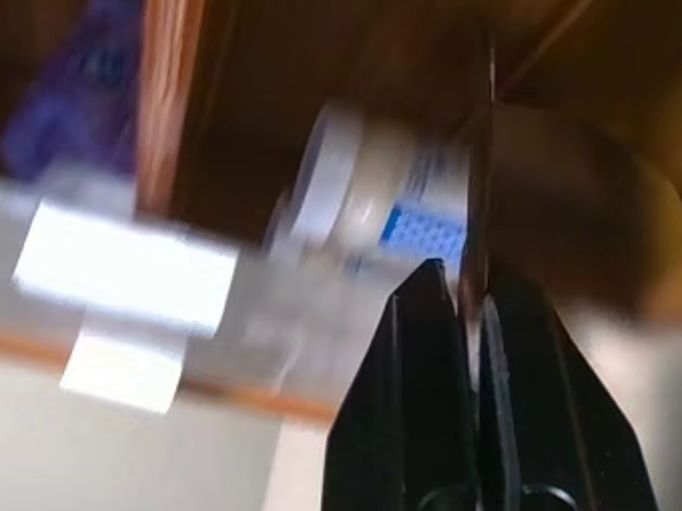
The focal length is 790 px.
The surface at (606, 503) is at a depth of 7 centimetres.
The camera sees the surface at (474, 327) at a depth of 9 centimetres.
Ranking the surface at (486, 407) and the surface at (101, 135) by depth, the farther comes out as the surface at (101, 135).
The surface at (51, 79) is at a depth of 41 centimetres.
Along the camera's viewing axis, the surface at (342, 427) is 8 centimetres out.
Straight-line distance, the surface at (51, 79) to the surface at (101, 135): 5 centimetres.
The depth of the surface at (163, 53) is 16 centimetres.
